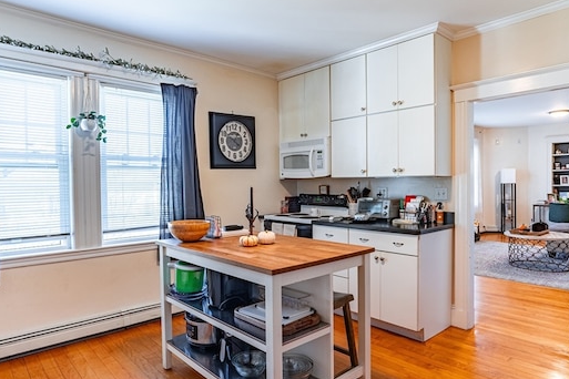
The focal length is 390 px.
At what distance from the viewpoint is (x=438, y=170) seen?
10.6 feet

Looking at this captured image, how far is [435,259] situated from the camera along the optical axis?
3.21m

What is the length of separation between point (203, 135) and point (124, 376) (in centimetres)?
230

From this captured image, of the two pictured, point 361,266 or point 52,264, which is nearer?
point 361,266

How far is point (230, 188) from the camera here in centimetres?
422

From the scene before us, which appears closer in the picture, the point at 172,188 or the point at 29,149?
the point at 29,149

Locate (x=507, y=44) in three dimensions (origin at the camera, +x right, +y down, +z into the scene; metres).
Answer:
(1.80, -1.17, 3.09)

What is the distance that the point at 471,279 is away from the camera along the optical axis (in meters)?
3.38

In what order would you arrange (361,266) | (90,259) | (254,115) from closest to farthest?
(361,266) → (90,259) → (254,115)

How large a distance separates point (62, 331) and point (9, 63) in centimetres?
210

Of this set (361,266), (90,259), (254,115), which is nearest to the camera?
(361,266)

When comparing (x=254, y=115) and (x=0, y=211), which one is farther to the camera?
(x=254, y=115)

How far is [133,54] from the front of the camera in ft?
11.6

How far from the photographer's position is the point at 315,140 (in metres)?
4.16

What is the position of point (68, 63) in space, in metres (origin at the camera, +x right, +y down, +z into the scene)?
(-1.74, -1.01, 3.13)

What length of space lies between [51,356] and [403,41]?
3.82 m

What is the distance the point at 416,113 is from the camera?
10.8 ft

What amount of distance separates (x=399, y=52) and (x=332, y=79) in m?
0.81

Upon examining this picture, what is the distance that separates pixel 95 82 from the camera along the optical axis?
3.30 metres

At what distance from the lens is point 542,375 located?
2518 millimetres

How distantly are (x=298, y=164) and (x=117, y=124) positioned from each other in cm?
192

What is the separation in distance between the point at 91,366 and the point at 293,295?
1.65 meters

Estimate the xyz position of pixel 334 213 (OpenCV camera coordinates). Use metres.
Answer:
(0.57, 0.27, 4.38)
